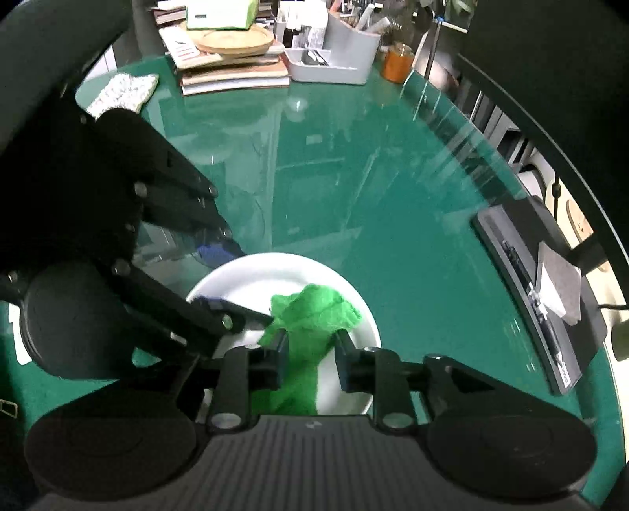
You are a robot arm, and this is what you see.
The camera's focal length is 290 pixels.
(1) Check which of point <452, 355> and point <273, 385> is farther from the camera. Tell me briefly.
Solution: Point <452, 355>, I'd say.
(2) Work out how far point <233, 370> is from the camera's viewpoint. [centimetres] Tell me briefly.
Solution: About 7.8 cm.
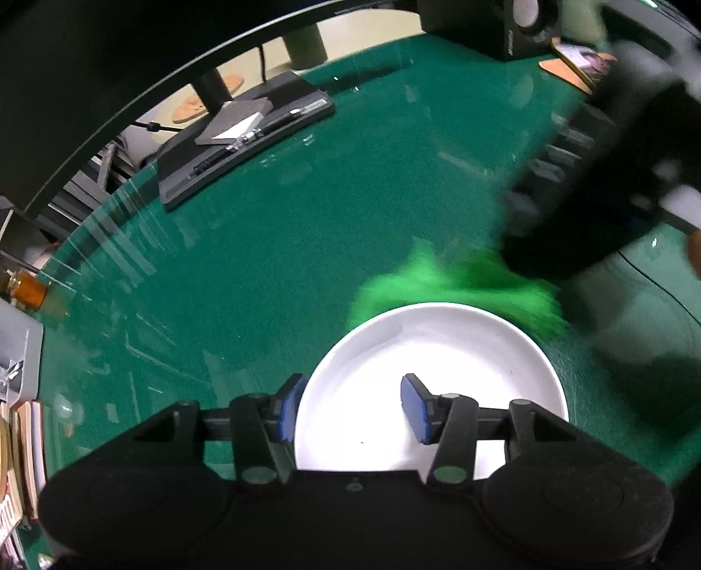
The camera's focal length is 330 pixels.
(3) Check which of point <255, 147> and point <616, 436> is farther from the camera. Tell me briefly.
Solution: Point <255, 147>, I'd say.
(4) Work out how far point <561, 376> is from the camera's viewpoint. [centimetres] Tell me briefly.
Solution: About 16.0 cm.
